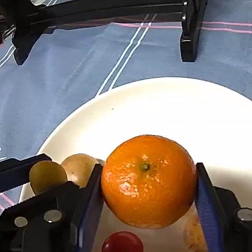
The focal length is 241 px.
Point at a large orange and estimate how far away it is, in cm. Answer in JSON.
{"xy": [149, 181], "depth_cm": 9.3}
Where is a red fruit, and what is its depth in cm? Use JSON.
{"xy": [122, 248], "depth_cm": 15.8}
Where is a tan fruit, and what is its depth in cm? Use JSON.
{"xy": [194, 238], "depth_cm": 15.1}
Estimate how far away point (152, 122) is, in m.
0.241
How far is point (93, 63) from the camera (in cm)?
34.0
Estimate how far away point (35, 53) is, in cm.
42.1
